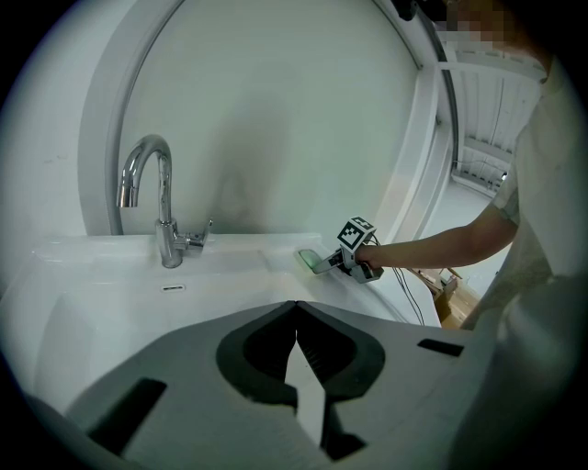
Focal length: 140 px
For this image, determine the depth of the surface at (355, 285). Tell me briefly. The surface at (355, 285) sits 39.8cm from the camera.
what depth is the surface at (204, 304) at
Tell me briefly. The camera is separated from the surface at (204, 304) by 27.6cm.
What's the range from the camera to the surface at (331, 293)? Tell me briefly. The z-distance from the camera to the surface at (331, 293) is 35.8cm.
Depth estimate for the surface at (240, 177), please. Tell me briefly. From the viewpoint of this photo, the surface at (240, 177) is 43.6cm away.
